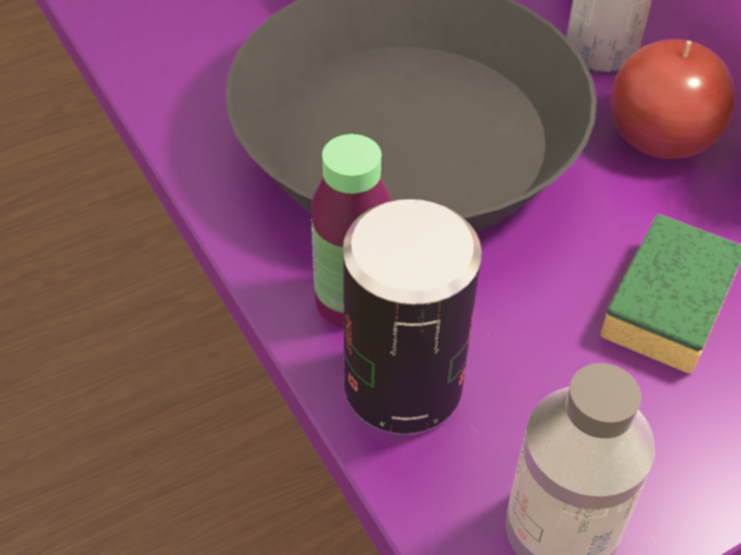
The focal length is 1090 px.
the sponge at pixel (672, 293) vs the can at pixel (408, 314) closest	The can
the pan at pixel (417, 94)/the bottle at pixel (581, 466) closer to camera	The bottle
depth offset the spot at (708, 108) relative to the spot at (576, 385)	21.7 cm
d(the bottle at pixel (581, 466), the can at pixel (408, 314))	10.4 cm
greater camera distance (the spot at (164, 117), the spot at (247, 421))	The spot at (247, 421)
